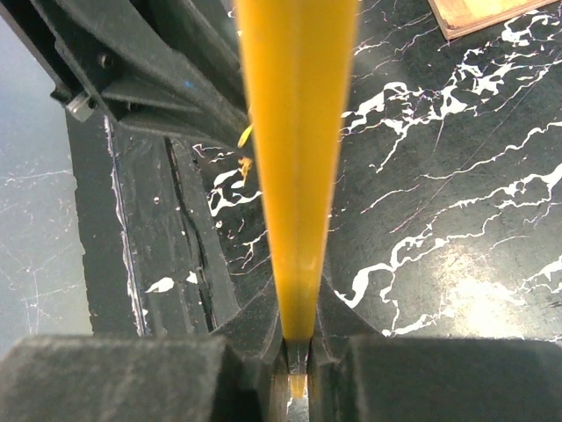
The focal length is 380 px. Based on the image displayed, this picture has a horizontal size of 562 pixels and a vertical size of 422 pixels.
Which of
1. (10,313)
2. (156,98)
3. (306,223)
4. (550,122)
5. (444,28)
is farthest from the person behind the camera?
(10,313)

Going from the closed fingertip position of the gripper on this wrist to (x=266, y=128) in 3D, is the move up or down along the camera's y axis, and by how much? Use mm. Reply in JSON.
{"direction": "up", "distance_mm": 31}

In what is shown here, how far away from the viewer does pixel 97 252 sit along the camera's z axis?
40.3 centimetres

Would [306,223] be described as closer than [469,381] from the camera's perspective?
No

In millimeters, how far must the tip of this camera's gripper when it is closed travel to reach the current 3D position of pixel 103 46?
120

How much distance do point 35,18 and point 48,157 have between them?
36.7 cm

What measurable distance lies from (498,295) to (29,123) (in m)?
0.56

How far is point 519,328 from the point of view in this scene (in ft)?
0.85

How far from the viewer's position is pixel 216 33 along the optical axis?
0.16 metres

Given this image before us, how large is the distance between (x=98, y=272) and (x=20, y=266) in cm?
11.2

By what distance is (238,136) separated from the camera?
0.577 ft

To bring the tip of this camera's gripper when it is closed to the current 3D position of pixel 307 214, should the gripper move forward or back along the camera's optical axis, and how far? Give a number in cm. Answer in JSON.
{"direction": "back", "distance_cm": 9.0}

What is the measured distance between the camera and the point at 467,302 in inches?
10.82

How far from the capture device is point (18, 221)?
0.46m

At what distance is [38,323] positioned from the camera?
403 millimetres

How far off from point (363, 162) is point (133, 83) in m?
0.21

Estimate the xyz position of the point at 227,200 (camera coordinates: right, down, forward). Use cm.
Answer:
(-5.1, -1.0, 37.1)

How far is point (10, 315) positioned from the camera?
42.0 cm

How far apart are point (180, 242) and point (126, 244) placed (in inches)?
2.38

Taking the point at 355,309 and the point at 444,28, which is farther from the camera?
the point at 444,28

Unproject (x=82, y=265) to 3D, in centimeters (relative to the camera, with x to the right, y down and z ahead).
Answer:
(-20.5, 5.6, 40.6)

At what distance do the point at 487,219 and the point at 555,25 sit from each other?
185 millimetres

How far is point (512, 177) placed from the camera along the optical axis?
290 millimetres

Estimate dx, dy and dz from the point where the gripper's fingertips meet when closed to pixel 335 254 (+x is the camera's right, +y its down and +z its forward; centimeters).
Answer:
(3.9, 1.6, 17.1)

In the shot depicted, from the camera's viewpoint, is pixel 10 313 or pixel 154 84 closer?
pixel 154 84

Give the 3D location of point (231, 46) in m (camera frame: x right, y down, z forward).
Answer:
(-0.021, -0.071, 0.166)

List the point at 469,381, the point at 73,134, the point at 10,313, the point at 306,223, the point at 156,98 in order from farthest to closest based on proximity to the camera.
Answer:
1. the point at 73,134
2. the point at 10,313
3. the point at 156,98
4. the point at 306,223
5. the point at 469,381
